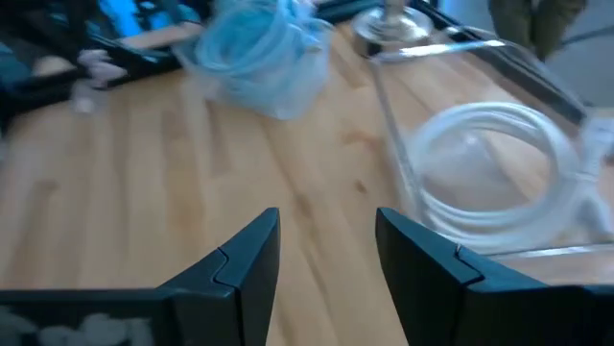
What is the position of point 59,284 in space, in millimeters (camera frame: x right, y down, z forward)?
(-247, 112, 309)

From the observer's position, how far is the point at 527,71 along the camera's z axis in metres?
0.416

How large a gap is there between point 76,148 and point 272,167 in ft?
0.976

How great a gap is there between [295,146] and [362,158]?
0.283 ft

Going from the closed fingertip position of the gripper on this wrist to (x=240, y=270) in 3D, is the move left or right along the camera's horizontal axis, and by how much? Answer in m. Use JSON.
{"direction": "left", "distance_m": 0.024}

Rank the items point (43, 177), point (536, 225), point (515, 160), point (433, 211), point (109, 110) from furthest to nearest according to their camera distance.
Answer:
point (109, 110)
point (43, 177)
point (515, 160)
point (433, 211)
point (536, 225)

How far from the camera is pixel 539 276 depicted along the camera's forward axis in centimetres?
26.6

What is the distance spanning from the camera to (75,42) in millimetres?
271

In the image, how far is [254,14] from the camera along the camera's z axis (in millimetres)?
437

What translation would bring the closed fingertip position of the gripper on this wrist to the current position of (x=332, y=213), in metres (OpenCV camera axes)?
(0.017, 0.026, 0.221)

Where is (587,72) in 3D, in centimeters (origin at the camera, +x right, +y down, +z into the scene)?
(158.6, -55.7, 174.1)

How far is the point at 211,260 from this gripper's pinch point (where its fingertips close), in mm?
52

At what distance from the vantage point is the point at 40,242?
1.128ft

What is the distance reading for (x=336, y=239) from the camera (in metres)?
0.310

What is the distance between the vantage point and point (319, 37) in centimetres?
40.2

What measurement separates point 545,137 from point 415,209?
0.117m

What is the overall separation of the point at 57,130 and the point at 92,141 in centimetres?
8.1

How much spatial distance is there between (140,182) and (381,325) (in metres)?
0.319

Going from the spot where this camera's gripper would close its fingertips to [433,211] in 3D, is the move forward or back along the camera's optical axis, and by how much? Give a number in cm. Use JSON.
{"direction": "forward", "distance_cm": 18.0}

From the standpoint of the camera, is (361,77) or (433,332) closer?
(433,332)

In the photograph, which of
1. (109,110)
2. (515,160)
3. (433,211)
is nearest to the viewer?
(433,211)

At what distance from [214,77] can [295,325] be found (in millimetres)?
325

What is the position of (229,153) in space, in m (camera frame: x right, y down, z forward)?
(-0.099, -0.024, 0.403)

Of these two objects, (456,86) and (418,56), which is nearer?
(456,86)

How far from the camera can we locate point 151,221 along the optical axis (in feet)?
1.137

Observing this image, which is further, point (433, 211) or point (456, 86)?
point (456, 86)

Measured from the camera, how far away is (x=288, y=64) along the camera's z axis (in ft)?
1.305
